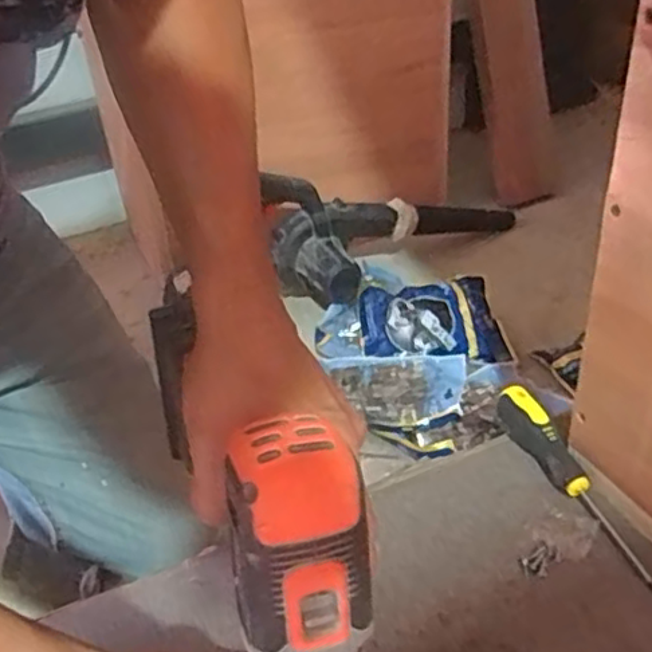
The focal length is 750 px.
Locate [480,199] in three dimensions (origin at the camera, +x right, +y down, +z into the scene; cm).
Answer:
(24.3, -19.9, 120.6)

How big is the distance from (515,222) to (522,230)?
0.059 feet

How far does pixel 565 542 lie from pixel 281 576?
0.333 meters

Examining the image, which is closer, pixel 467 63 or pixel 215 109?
pixel 215 109

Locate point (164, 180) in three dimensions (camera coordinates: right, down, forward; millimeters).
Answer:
(-83, -75, 388)

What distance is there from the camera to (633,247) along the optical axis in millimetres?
483

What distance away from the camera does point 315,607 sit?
287 mm

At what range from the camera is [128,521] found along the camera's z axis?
60.5 centimetres

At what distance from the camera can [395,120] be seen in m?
1.074

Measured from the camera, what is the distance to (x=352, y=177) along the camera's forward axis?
108.4 centimetres

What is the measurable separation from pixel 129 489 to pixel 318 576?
35.2cm

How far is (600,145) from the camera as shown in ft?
4.819

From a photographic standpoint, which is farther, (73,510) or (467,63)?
(467,63)

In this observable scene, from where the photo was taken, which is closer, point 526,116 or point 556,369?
point 556,369

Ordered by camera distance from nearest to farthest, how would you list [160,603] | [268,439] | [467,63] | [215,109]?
[268,439], [215,109], [160,603], [467,63]

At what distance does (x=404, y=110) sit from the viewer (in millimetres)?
1072

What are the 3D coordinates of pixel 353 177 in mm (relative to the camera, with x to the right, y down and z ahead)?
(39, -210, 1085)

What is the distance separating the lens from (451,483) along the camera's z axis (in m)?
0.609

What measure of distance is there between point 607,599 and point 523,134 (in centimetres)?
82.3

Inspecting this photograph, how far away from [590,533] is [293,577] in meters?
0.347

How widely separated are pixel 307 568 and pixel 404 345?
2.002ft

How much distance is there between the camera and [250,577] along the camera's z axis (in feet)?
0.950

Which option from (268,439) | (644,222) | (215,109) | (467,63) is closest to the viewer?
(268,439)
